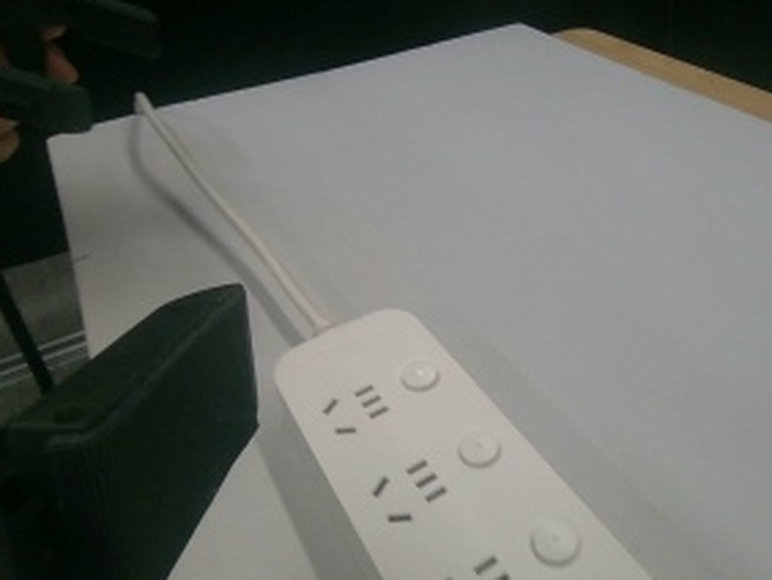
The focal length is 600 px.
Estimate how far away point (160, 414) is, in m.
0.067
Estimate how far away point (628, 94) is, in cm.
54.2
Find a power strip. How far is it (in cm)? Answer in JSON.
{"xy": [472, 523], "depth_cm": 19.4}
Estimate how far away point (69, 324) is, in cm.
126.9
